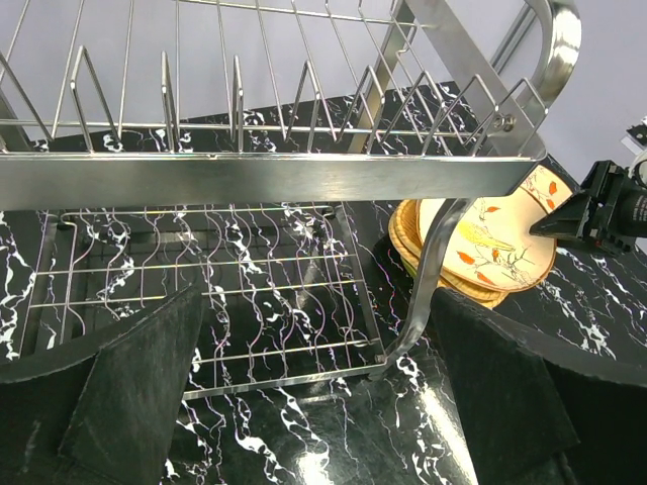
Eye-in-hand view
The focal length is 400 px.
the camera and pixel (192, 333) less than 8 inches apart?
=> yes
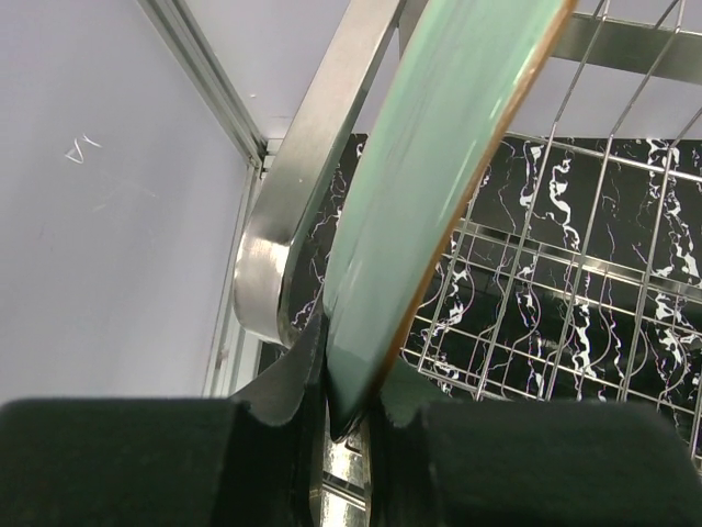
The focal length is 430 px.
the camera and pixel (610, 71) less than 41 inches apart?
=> yes
